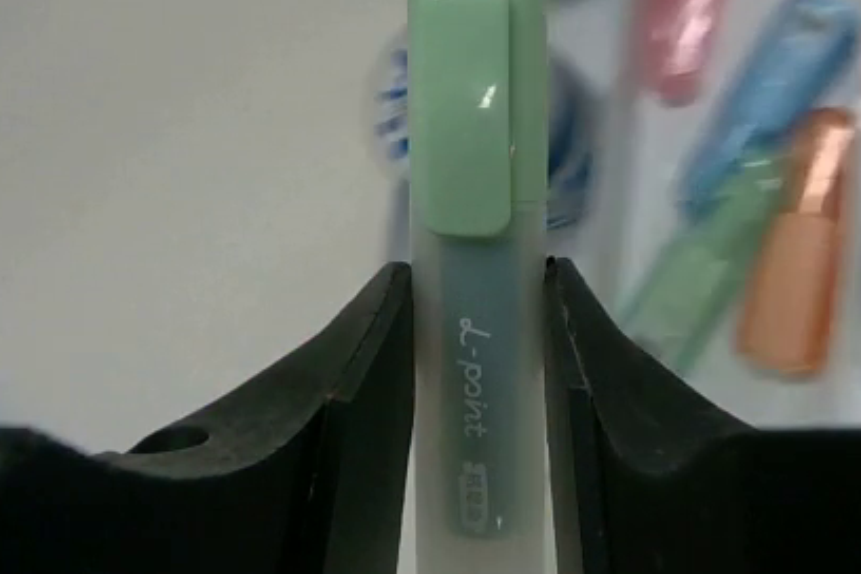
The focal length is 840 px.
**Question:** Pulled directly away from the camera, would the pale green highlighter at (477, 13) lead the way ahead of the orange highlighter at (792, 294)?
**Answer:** no

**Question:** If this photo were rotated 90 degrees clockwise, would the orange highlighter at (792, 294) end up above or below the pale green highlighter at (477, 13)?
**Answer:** below

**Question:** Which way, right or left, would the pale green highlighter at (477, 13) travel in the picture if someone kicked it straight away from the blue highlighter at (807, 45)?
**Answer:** left

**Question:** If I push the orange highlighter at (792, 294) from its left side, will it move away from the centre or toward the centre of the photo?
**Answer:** away from the centre

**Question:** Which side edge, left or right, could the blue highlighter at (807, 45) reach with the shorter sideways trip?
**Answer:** right

